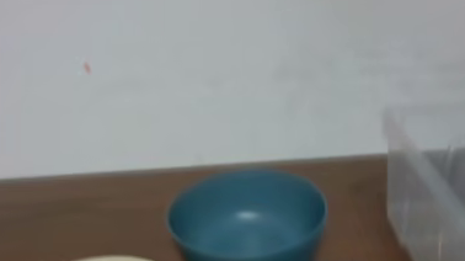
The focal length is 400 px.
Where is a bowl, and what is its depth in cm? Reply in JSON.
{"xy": [249, 216], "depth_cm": 49.7}
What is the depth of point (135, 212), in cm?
52.6
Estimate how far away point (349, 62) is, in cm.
58.1
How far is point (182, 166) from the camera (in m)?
0.638
